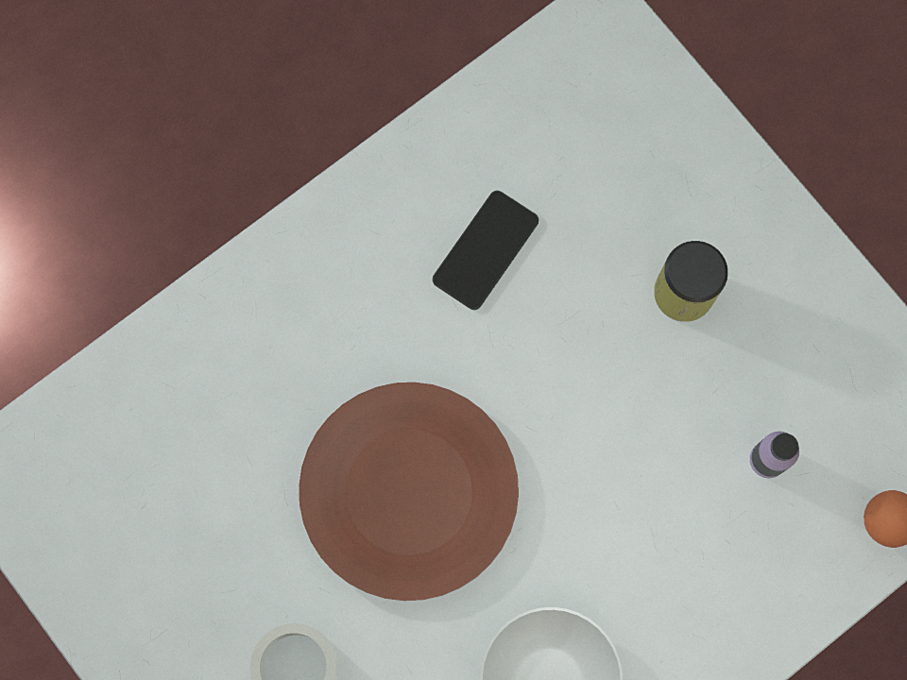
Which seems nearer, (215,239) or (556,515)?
(556,515)

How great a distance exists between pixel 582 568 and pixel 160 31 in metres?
1.490

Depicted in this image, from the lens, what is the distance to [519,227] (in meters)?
2.143

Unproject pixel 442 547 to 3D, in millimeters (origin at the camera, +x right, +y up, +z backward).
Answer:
(-13, -244, -2064)

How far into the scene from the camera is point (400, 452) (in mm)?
2088

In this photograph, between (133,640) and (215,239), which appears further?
(215,239)

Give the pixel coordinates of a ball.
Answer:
[887, 518]

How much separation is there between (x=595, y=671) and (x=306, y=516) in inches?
15.02

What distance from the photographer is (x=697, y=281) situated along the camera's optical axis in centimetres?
202.5

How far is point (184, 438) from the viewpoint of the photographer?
6.869 ft

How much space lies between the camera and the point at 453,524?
6.792 ft

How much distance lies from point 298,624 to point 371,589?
3.81 inches

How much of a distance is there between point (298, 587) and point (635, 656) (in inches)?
15.84

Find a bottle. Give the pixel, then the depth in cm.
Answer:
[774, 454], 199.2 cm

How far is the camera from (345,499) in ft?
6.808

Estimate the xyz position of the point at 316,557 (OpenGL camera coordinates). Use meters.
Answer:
(-0.161, -0.257, -2.065)

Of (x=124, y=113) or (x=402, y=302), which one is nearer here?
(x=402, y=302)

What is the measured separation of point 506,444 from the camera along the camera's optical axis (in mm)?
2074

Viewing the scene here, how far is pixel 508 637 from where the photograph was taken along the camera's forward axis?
2.029m
